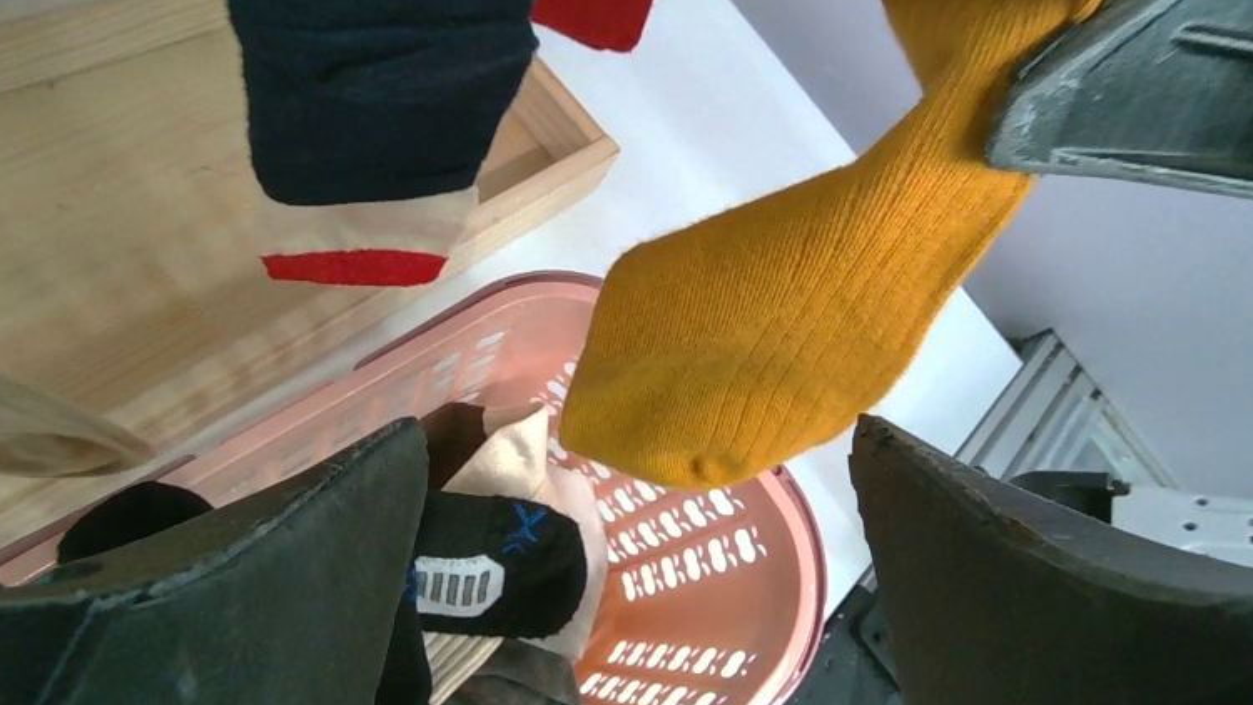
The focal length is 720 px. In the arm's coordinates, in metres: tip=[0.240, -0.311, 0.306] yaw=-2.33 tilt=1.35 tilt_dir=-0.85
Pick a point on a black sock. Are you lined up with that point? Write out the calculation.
Black sock: at (502, 560)
Where the gripper would land if lowered straight down: (453, 574)
Offset right in the picture ≈ 0.021 m
Offset up in the picture ≈ 0.008 m
Picture right, in the arm's axes = (cos(yaw), sin(yaw)) = (cos(-2.33), sin(-2.33)) = (-0.688, -0.725)
Picture up, in the arm's axes = (-sin(yaw), cos(yaw)) = (0.725, -0.688)
Move = offset right * picture right + offset up * picture up = 0.021 * (-0.688, -0.725) + 0.008 * (0.725, -0.688) = (-0.009, -0.021) m
Target = tip + move = (0.240, -0.311) + (-0.009, -0.021) = (0.231, -0.332) m
Length of the move = sqrt((-0.009)^2 + (-0.021)^2) = 0.023 m
Lined up (within 0.02 m)? 0.023 >= 0.02, so no
